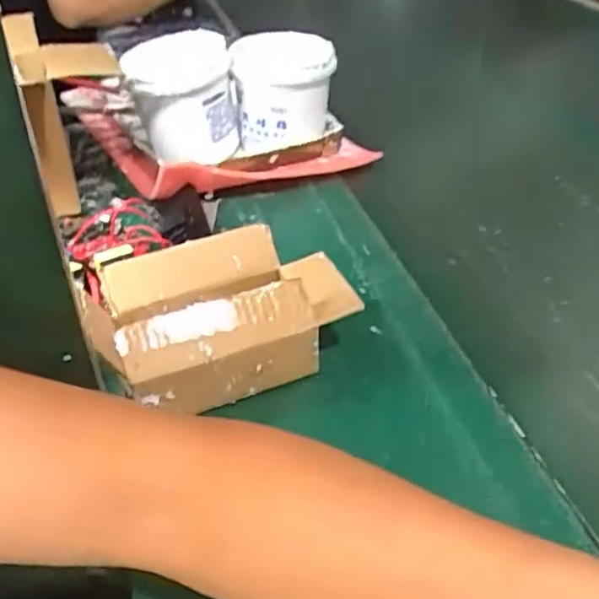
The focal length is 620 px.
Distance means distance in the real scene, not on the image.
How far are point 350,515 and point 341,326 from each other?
0.872ft

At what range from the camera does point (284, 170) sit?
2.441 ft

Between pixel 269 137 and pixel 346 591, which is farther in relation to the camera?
pixel 269 137

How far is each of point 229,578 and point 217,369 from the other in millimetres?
182

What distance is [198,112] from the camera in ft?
2.28

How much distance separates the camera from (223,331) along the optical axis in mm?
458

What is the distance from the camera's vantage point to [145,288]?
524mm

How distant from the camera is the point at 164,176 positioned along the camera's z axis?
66.6 centimetres

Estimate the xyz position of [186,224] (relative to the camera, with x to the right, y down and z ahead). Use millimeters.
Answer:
(-110, -73, 607)

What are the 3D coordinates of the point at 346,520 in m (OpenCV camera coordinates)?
(0.021, 0.099, 0.276)

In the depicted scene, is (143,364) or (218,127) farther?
(218,127)

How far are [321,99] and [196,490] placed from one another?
562 millimetres

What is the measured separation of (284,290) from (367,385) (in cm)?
9.9

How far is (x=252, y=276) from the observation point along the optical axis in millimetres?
516

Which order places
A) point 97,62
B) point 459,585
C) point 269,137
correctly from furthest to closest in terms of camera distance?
point 269,137
point 97,62
point 459,585

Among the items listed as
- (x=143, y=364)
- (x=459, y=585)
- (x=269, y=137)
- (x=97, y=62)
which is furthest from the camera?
(x=269, y=137)

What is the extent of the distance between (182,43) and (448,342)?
18.17 inches

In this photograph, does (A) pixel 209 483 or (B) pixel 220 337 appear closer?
(A) pixel 209 483

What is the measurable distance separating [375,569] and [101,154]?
66.5 centimetres

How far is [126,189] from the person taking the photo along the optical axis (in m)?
0.74

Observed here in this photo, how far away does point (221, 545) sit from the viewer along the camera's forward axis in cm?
28.1

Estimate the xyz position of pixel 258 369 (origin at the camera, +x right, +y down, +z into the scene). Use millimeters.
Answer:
(-31, 52, 463)

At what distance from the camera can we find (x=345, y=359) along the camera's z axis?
1.681ft
